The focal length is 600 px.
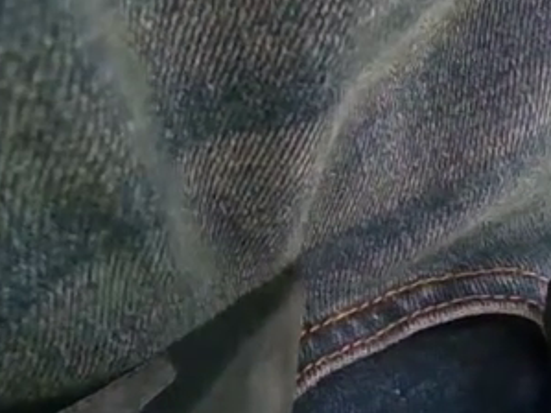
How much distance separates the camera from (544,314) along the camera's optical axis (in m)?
0.104

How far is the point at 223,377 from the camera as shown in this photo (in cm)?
7.2

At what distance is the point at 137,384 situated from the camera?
0.231 ft

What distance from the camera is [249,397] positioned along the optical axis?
7.9 centimetres

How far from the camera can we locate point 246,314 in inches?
3.57

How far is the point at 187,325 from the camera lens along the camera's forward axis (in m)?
0.092

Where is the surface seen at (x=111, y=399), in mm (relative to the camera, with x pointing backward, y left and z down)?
(-67, 17, 21)

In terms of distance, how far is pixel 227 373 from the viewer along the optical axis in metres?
0.073

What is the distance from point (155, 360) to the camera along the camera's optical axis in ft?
0.249

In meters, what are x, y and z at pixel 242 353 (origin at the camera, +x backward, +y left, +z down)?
(-0.078, 0.004, 0.019)

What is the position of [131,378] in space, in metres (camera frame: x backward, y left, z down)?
(-0.071, 0.016, 0.020)

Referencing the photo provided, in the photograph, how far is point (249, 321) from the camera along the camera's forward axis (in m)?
0.086
